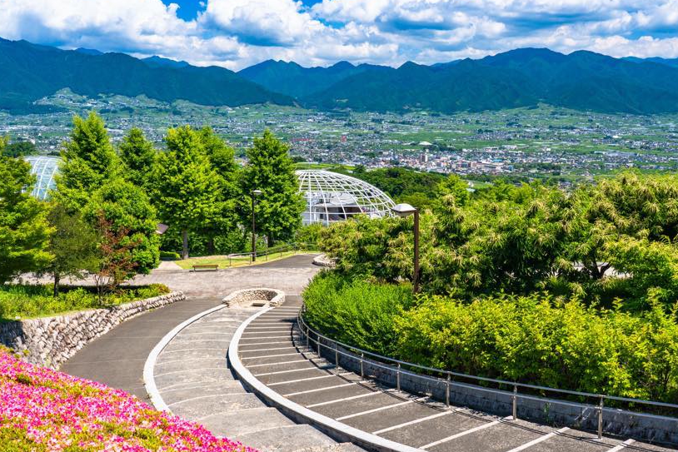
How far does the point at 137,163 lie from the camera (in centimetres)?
4818

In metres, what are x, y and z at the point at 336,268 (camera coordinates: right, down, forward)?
(-0.07, 1.77, 23.76)

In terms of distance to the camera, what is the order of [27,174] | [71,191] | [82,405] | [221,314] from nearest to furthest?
1. [82,405]
2. [27,174]
3. [221,314]
4. [71,191]

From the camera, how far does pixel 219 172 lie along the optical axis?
5131cm

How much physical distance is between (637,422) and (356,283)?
37.5ft

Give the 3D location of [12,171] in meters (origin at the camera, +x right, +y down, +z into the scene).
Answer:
(-11.97, -2.02, 21.36)

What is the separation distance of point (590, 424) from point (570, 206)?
8623mm

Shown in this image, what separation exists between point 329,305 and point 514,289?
6.04 metres

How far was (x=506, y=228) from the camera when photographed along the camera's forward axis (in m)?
18.0

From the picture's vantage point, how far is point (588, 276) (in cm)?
1727

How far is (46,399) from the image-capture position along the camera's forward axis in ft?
31.6

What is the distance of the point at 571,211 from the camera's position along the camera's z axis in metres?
17.4

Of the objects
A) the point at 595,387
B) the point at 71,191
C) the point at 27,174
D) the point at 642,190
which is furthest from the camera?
the point at 71,191

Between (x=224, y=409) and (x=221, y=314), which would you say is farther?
(x=221, y=314)

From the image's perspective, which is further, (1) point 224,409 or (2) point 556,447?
(1) point 224,409

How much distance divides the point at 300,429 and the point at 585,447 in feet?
17.8

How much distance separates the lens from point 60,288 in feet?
98.0

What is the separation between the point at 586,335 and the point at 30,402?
33.2 ft

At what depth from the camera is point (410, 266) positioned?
2058 cm

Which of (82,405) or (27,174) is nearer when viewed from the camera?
(82,405)

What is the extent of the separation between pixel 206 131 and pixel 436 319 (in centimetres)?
4105

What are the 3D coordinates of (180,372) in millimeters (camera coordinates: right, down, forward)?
(-5024, 4651, 18397)

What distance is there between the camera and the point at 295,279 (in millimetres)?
38804
